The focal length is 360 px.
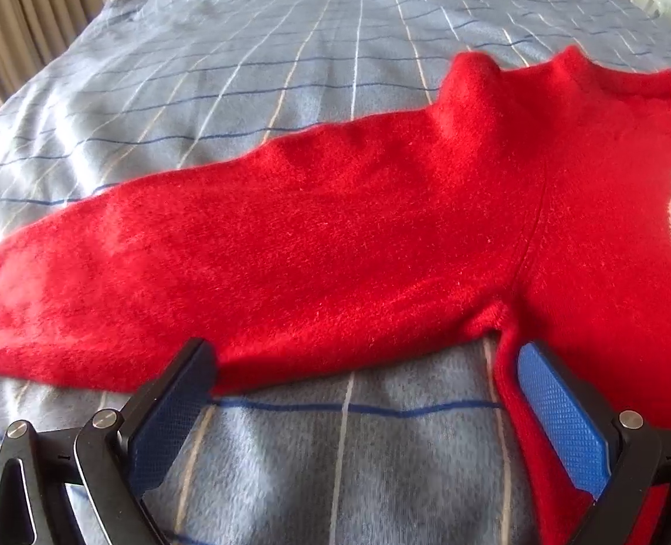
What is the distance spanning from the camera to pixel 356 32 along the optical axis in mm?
302

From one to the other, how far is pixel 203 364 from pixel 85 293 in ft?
0.27

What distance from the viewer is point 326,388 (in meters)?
0.11

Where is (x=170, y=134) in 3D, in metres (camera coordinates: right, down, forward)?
(-0.112, -0.088, 0.211)

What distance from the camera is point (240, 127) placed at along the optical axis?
20.8cm

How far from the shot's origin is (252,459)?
0.09 meters

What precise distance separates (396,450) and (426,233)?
80 millimetres

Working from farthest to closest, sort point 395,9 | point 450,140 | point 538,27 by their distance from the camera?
point 395,9 > point 538,27 > point 450,140

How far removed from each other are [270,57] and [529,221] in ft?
0.85

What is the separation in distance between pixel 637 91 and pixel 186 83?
0.39m

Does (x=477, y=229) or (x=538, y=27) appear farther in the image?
(x=538, y=27)

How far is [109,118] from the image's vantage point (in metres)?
0.23

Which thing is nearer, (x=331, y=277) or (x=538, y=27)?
(x=331, y=277)

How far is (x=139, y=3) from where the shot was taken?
25.46 inches

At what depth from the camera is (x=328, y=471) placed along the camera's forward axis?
0.09 m

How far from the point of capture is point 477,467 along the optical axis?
87 millimetres

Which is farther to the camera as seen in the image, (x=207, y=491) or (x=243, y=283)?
(x=243, y=283)

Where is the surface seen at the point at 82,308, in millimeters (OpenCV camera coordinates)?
(-112, 18, 131)

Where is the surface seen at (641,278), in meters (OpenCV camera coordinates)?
(0.118, 0.006, 0.103)

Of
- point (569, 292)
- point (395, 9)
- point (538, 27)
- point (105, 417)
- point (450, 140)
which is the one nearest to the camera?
point (105, 417)

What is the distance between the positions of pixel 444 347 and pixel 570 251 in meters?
0.06

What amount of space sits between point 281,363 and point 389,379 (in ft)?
0.11

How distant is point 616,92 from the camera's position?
198 mm
